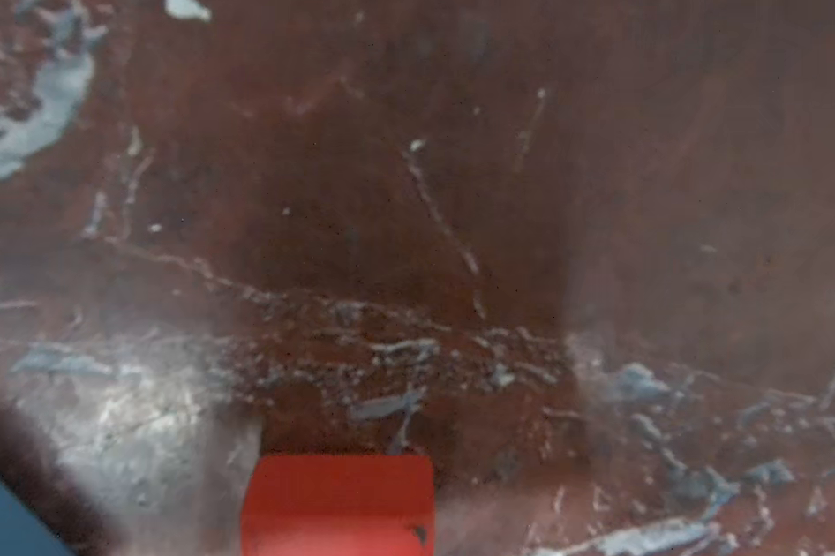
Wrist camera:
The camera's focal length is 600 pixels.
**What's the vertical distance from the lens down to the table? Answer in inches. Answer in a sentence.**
The lens's height over the table is 3.4 inches.

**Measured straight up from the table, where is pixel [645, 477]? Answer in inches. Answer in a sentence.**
Pixel [645, 477] is 0.0 inches above the table.

